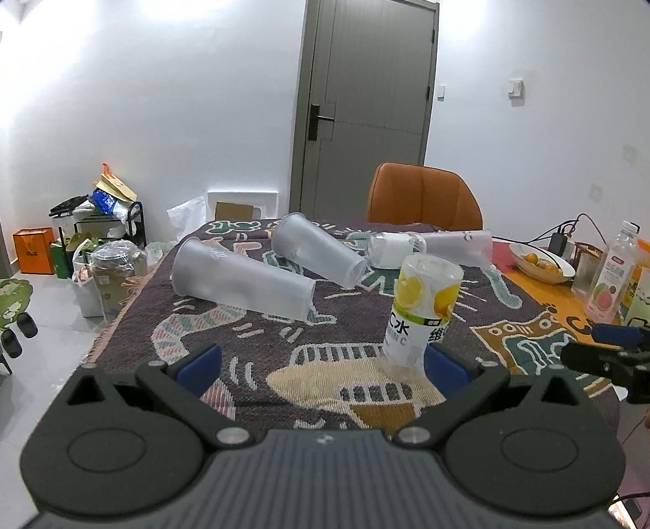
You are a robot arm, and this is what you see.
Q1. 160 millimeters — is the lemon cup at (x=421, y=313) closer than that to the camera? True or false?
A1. False.

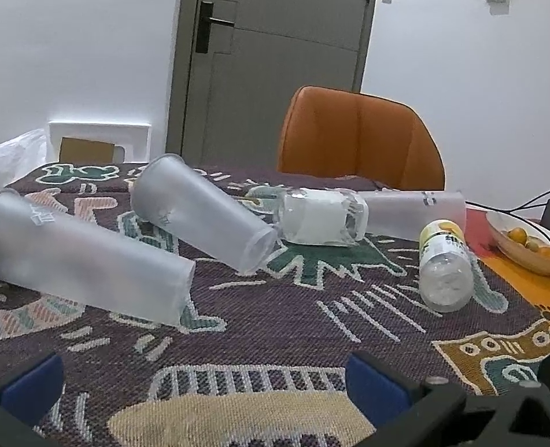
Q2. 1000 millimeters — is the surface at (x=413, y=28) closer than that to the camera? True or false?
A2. False.

